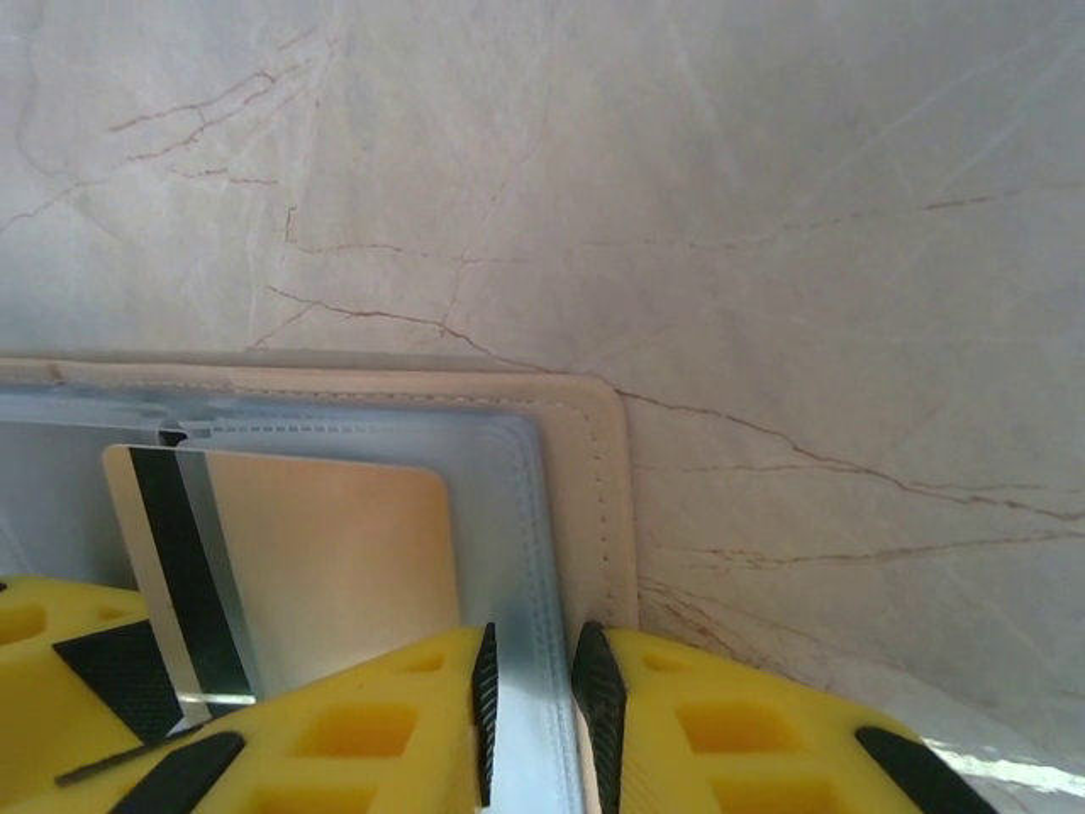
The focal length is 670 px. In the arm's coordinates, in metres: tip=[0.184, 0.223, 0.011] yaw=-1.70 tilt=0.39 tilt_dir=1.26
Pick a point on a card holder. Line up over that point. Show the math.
Card holder: at (597, 492)
Spot straight below the gripper: (550, 651)
Error right in the picture ~ 0.006 m
Error up in the picture ~ 0.026 m
Picture right, in the arm's axes = (cos(yaw), sin(yaw)) = (cos(-1.70), sin(-1.70)) = (-0.129, -0.992)
Picture up, in the arm's axes = (-sin(yaw), cos(yaw)) = (0.992, -0.129)
Move = error right * picture right + error up * picture up = 0.006 * (-0.129, -0.992) + 0.026 * (0.992, -0.129) = (0.025, -0.009) m
Target = tip + move = (0.184, 0.223) + (0.025, -0.009) = (0.209, 0.214) m
Length of the move = sqrt(0.025**2 + (-0.009)**2) = 0.027 m
Lined up before the move (within 0.02 m)? 0.027 >= 0.02, so no
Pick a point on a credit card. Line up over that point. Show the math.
Credit card: at (341, 543)
Spot straight below the gripper: (550, 651)
Error right in the picture ~ -0.034 m
Error up in the picture ~ 0.011 m
Picture right, in the arm's axes = (cos(yaw), sin(yaw)) = (cos(-1.70), sin(-1.70)) = (-0.129, -0.992)
Picture up, in the arm's axes = (-sin(yaw), cos(yaw)) = (0.992, -0.129)
Move = error right * picture right + error up * picture up = -0.034 * (-0.129, -0.992) + 0.011 * (0.992, -0.129) = (0.015, 0.032) m
Target = tip + move = (0.184, 0.223) + (0.015, 0.032) = (0.199, 0.255) m
Length of the move = sqrt(0.015**2 + 0.032**2) = 0.035 m
Lined up before the move (within 0.02 m)? 0.035 >= 0.02, so no
